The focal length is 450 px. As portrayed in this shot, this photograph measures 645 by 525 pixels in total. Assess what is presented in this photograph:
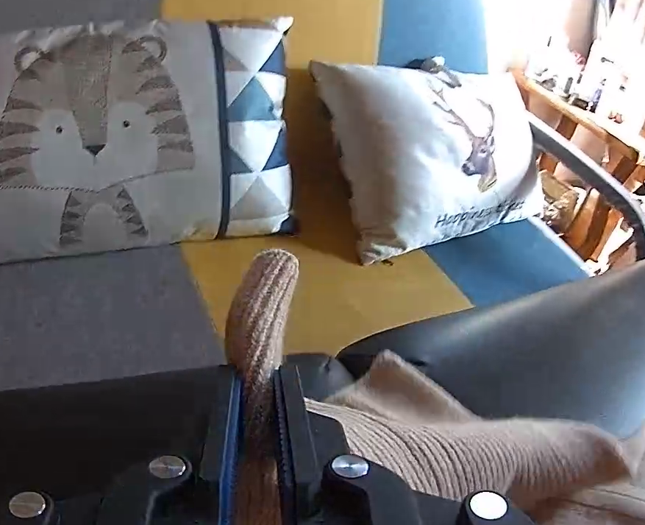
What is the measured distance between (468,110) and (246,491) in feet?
2.527

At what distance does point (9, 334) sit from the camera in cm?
41.5

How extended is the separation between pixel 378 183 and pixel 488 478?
0.575 metres

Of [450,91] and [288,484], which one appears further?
[450,91]

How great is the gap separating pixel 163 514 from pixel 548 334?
334 mm

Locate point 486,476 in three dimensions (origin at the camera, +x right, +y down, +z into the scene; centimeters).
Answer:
(5.6, 6.9, 13.1)

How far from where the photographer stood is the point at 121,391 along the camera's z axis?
21.2 cm

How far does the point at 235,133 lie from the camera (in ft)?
1.832

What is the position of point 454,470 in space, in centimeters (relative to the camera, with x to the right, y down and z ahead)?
(4.4, 6.5, 12.9)

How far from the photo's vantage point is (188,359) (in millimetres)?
465

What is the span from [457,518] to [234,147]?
21.45 inches

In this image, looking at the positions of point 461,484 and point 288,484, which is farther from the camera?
point 461,484

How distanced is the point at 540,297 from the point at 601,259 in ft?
3.688

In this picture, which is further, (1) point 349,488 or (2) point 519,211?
(2) point 519,211

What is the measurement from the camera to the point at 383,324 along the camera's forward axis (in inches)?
23.03

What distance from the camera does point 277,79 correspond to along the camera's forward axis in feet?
1.966

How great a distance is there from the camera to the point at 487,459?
0.134 meters

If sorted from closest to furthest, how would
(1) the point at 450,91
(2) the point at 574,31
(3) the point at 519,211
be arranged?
(1) the point at 450,91, (3) the point at 519,211, (2) the point at 574,31

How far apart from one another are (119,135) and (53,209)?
4.75 inches

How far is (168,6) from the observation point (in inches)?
21.38

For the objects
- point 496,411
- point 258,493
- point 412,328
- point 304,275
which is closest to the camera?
point 258,493

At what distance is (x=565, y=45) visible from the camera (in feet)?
4.334

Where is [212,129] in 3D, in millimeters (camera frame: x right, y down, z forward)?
(-135, -168, 541)
